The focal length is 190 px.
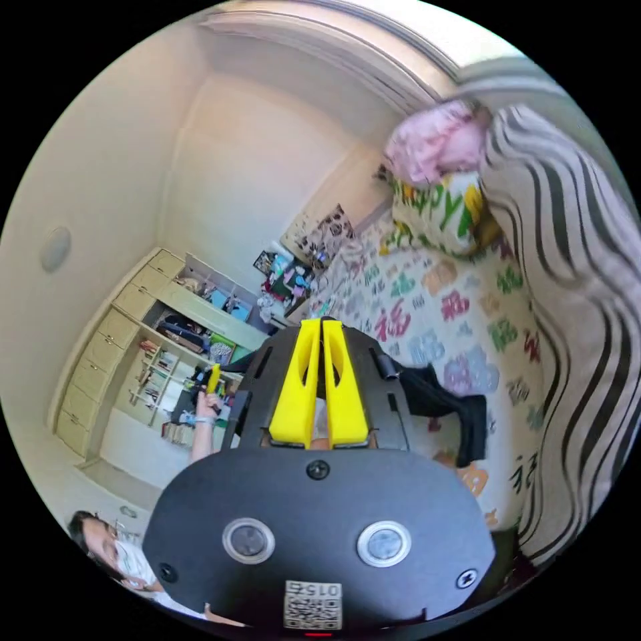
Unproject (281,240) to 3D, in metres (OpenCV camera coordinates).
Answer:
(-0.586, -1.246, 2.501)

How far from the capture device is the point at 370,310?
1.216m

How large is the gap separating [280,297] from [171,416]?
2.678 metres

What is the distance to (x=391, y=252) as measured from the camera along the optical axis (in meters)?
1.326

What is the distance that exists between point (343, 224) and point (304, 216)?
58.3 centimetres

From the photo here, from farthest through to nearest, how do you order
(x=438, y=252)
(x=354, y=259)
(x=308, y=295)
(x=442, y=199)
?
(x=308, y=295) > (x=354, y=259) > (x=438, y=252) > (x=442, y=199)

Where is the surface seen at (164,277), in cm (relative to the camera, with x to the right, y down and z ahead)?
(-281.0, -90.0, 260.4)

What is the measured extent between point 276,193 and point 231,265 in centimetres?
153.3

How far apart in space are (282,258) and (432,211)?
6.986ft

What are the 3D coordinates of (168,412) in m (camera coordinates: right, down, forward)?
(-2.586, 1.411, 2.360)

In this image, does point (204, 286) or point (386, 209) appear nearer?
point (386, 209)

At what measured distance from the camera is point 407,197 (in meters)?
1.051

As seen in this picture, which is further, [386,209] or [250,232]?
[250,232]

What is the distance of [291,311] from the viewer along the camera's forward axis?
2711 millimetres

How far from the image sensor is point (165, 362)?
103.58 inches

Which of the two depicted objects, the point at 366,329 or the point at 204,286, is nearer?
the point at 366,329

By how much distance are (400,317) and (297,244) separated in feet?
6.001

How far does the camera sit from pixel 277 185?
192.4 cm

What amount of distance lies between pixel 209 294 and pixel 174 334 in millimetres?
1093

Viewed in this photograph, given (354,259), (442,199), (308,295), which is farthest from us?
(308,295)

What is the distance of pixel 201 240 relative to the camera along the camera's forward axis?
2.601 metres

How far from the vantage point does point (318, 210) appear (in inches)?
81.18

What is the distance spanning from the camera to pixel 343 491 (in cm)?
4.1
